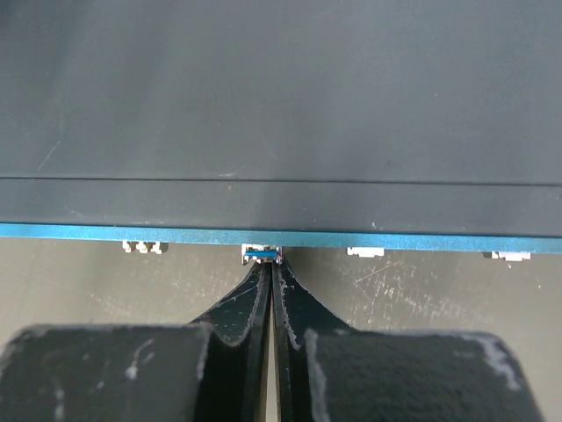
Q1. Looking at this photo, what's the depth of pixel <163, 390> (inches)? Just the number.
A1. 1.2

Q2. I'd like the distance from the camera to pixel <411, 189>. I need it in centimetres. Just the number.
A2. 10.7

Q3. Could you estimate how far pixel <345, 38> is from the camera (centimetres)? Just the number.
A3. 10.8

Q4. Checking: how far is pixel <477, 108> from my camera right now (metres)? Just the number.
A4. 0.105

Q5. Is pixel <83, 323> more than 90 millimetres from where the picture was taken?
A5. Yes

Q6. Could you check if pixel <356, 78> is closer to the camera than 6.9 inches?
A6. Yes

